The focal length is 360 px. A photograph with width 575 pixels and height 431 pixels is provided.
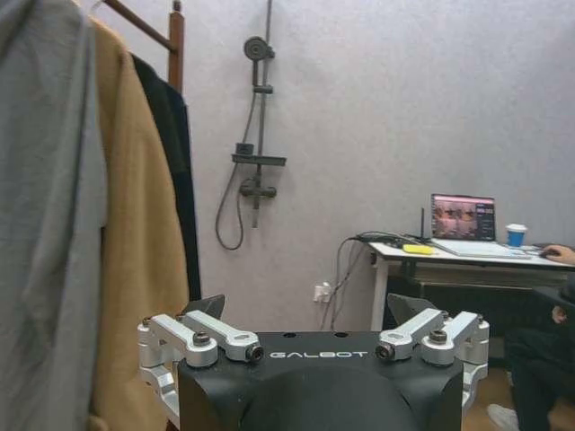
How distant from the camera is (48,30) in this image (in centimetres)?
45.1

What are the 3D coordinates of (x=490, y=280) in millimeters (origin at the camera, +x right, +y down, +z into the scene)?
(877, 266, 1530)

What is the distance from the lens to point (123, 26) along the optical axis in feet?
5.93

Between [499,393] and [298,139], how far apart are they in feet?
5.46

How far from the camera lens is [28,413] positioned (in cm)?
48.4

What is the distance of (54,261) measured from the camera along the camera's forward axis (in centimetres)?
44.3

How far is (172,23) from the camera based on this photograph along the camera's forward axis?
1072 mm

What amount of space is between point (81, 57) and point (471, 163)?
6.463 feet

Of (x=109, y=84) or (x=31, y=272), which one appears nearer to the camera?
(x=31, y=272)

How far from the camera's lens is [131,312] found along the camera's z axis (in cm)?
51.5

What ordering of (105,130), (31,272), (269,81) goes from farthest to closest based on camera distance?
(269,81) → (105,130) → (31,272)

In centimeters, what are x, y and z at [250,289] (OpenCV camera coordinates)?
(-21.8, 39.4, 199.3)

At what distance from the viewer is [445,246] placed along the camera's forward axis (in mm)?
1625

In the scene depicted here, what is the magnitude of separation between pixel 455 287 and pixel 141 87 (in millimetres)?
1430

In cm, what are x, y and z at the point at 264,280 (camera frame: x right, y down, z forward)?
(-13.7, 34.2, 198.9)

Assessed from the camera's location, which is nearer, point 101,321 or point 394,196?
point 101,321

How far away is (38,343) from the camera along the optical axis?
0.48 metres

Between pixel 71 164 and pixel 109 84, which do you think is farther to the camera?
pixel 109 84

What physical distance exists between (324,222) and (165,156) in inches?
54.94

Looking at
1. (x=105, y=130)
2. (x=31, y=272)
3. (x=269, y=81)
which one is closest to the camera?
(x=31, y=272)

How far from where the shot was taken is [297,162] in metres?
1.92

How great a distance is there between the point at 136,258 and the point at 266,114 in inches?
59.21

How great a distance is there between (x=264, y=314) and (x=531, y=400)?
1265mm
